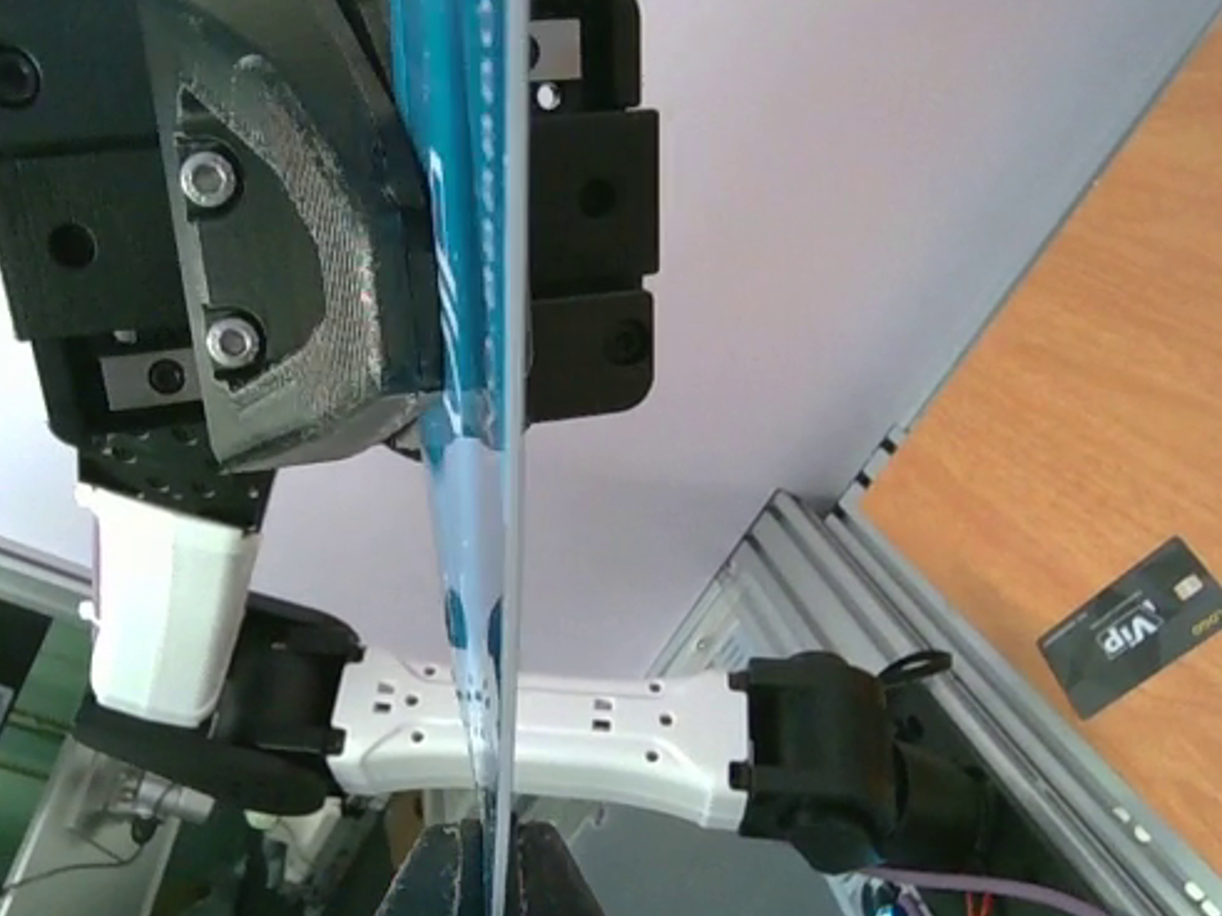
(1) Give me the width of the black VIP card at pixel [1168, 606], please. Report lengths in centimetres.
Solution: 4.7
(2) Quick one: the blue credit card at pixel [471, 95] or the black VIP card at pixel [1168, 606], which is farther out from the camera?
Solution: black VIP card
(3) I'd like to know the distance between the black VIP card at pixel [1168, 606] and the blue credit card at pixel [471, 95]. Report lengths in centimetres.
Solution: 50.3
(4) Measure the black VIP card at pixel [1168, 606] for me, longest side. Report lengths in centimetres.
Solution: 8.4
